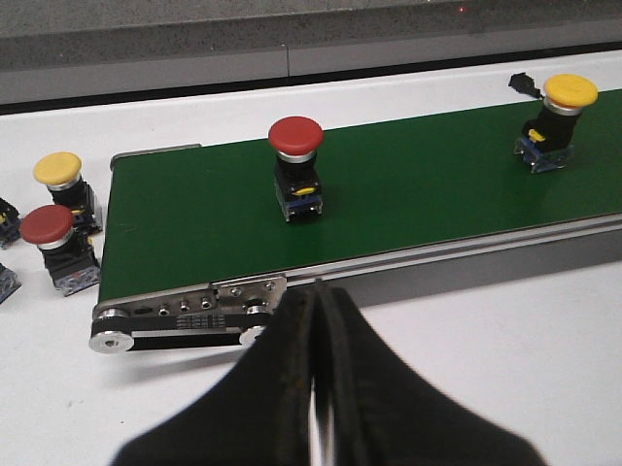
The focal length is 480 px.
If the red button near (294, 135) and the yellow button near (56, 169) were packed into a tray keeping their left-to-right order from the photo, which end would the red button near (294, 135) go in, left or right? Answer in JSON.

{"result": "right"}

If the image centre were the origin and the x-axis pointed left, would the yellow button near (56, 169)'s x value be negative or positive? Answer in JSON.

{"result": "positive"}

